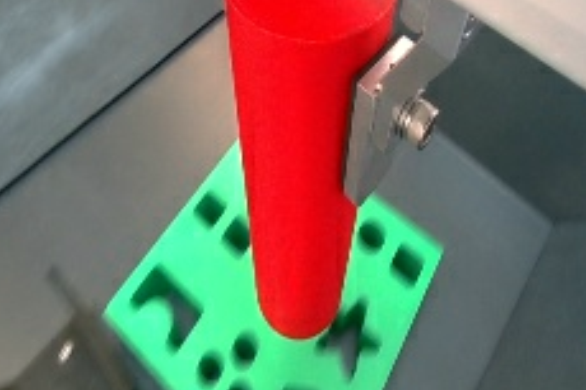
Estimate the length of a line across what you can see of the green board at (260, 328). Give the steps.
True size: about 23.8 cm
Opposite edges: (134, 272), (383, 383)
Apparent size = sqrt((383 - 134)^2 + (383 - 272)^2) = 273 px
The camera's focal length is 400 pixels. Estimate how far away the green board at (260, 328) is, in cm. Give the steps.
Distance from the camera = focal length * true size / apparent size = 400 * 23.8 / 273 = 34.9 cm
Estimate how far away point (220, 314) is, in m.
0.358
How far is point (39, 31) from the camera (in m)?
0.484
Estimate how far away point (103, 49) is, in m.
0.520
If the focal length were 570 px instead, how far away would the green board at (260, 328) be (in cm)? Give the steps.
Distance from the camera = focal length * true size / apparent size = 570 * 23.8 / 273 = 49.7 cm
